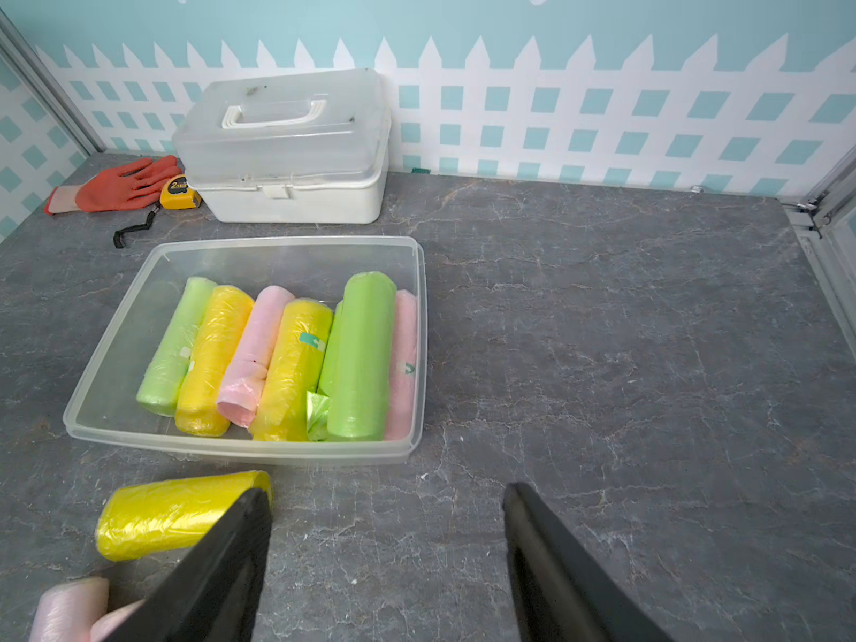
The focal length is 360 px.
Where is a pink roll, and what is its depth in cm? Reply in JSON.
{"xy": [239, 393], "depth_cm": 33.0}
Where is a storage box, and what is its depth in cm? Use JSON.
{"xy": [311, 264], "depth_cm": 40.6}
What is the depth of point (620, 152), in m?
0.504
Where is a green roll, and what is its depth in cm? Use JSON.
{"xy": [168, 366], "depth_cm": 36.4}
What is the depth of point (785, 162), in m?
0.462
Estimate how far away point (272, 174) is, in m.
0.468
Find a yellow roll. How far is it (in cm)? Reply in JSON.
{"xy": [161, 516], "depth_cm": 29.3}
